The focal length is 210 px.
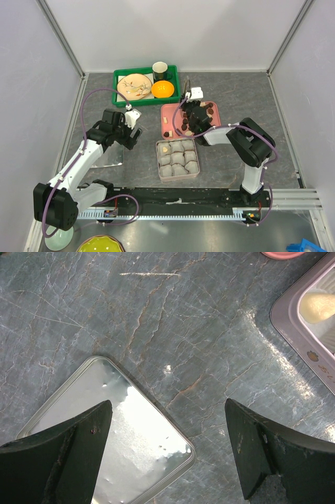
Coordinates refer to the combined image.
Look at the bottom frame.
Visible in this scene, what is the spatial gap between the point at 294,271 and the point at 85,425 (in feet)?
0.805

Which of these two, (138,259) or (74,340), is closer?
(138,259)

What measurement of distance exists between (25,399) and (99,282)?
18.2 centimetres

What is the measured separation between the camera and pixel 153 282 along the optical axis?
228mm

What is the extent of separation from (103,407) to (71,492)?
0.170 feet

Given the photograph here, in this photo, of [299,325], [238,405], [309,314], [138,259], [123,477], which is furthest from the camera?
[123,477]

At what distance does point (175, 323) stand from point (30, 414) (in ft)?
0.756

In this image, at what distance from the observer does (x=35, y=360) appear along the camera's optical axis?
10.23 inches

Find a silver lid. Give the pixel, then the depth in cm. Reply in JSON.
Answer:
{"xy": [131, 431], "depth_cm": 26.5}

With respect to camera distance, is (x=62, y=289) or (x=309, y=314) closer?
(x=309, y=314)

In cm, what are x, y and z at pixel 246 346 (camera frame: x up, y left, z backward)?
(3.6, -8.6, -23.2)

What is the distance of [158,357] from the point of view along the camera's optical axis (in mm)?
244

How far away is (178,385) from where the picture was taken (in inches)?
9.80

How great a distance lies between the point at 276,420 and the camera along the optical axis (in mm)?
247

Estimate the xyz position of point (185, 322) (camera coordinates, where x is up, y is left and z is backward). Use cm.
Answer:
(6.4, -1.7, -23.3)

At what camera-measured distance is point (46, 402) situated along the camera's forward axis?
264 mm

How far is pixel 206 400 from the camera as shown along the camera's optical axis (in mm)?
250

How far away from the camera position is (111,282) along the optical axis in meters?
0.232
